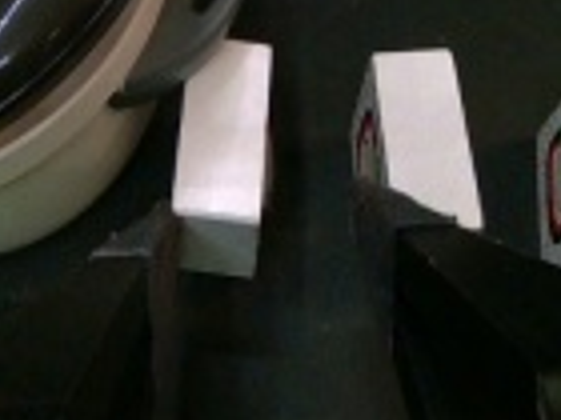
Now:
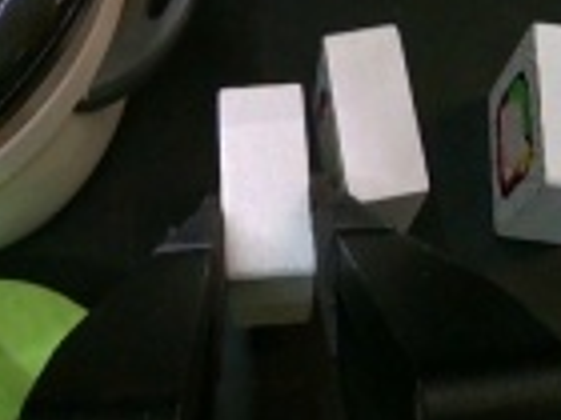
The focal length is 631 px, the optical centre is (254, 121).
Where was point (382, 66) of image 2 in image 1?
[434, 89]
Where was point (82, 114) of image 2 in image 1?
[114, 109]
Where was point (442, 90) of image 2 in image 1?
[488, 125]
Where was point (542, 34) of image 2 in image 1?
out of view
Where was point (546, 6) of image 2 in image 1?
out of view
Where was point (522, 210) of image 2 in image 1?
out of view
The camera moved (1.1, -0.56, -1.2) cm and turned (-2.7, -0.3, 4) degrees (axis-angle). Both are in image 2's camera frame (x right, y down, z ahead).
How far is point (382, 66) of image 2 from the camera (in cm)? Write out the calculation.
Same point in image 1: (434, 89)
Lens distortion: small, but non-square pixels can throw off triangulation
Estimated depth ~ 16.9 cm
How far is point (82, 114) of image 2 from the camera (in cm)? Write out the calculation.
Same point in image 1: (114, 109)
Lens distortion: small
Without the rotation = (114, 109) rotated by (2.7, 0.3, -4) degrees = (116, 89)
Shift in x = 116 - 82 = 34 px
Pixels from centre = 116 - 254 = -138 px
Depth = (focal length * move right - pixels from centre * move ahead) / shift = (631 * 1.1 - (-138) * (-1.2)) / 34 = (694.1 - 165.6) / 34 = 528.5 / 34 = 15.5 cm
